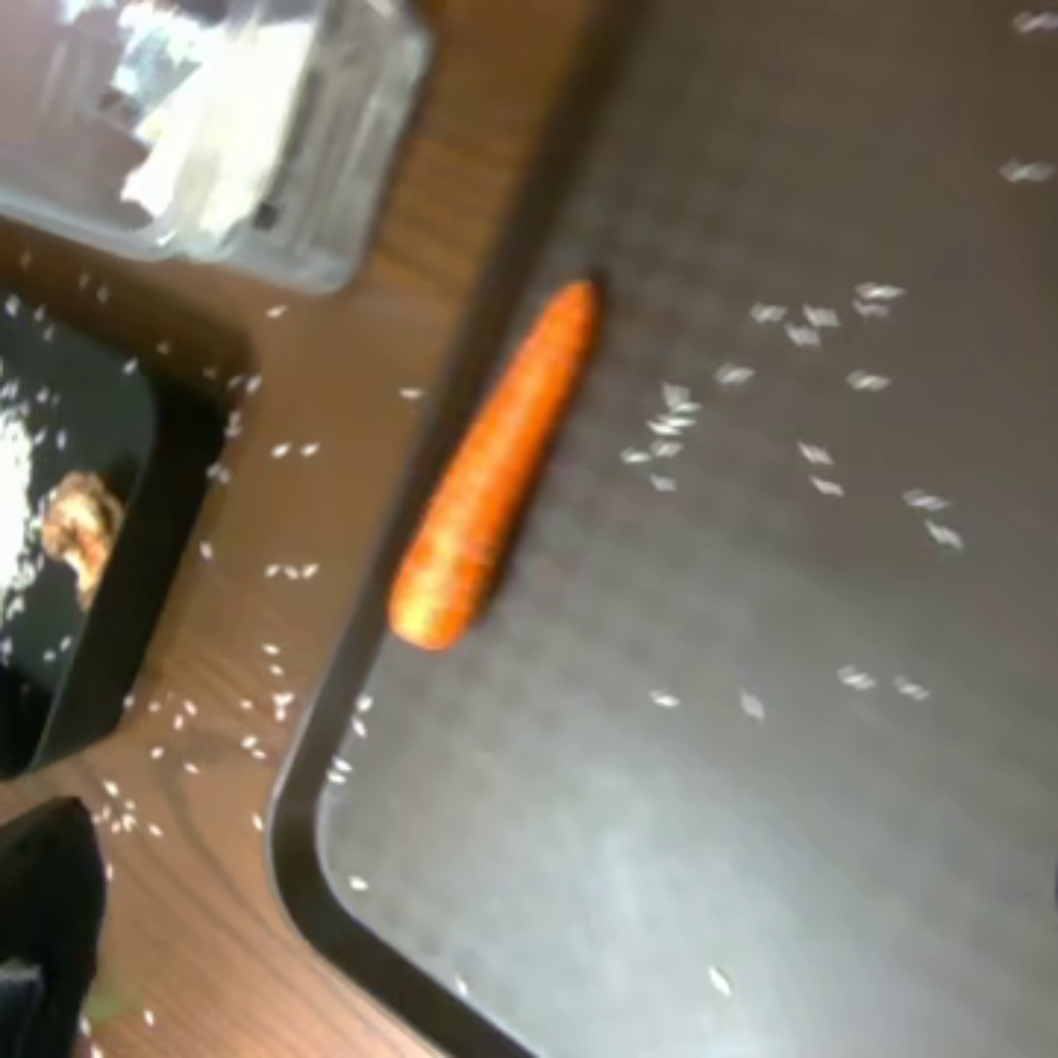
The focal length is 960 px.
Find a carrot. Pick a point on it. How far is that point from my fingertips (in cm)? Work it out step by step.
Where the fingertips would meet: at (579, 873), depth ≈ 9.5 cm
Carrot: at (445, 583), depth ≈ 32.5 cm
Forward = object depth - fingertip depth = 32.5 - 9.5 = 23.0 cm
Right of the fingertips ≈ -4.6 cm
Down from the fingertips ≈ -1.4 cm
Total distance = √(forward² + right² + down²) = √(23.0² + (-4.6)² + (-1.4)²) = 23.5 cm
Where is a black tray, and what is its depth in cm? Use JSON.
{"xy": [19, 706], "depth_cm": 43.5}
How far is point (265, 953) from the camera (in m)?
0.383
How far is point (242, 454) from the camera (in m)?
0.396
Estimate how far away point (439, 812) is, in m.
0.350
